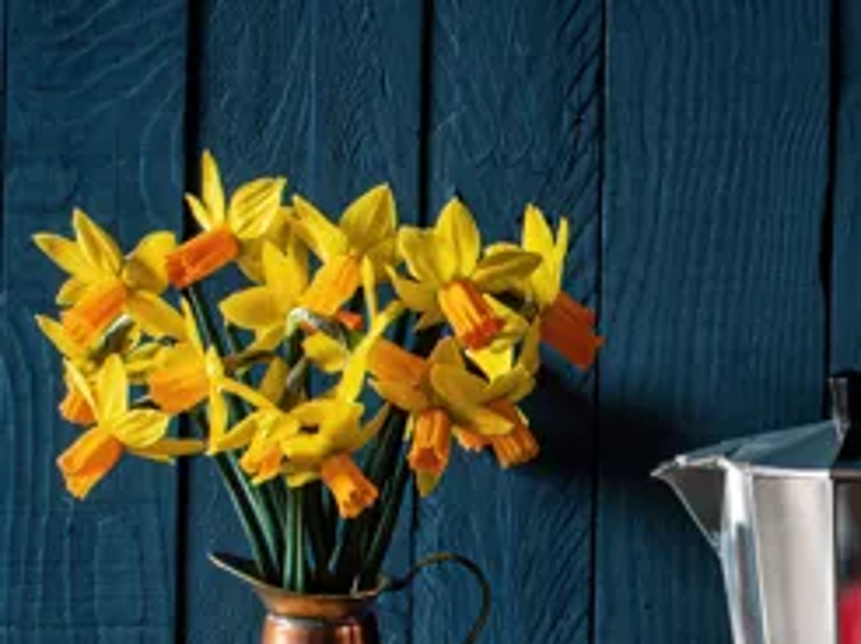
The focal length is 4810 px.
**Give me the width of the daffodil bouquet at (309, 358), please.
[A] 0.06 m
[B] 0.10 m
[C] 0.19 m
[D] 0.34 m**
C

**Looking at this photo, what's the depth of the daffodil bouquet at (309, 358)?
[A] 1.71 m
[B] 1.15 m
[C] 2.55 m**
A

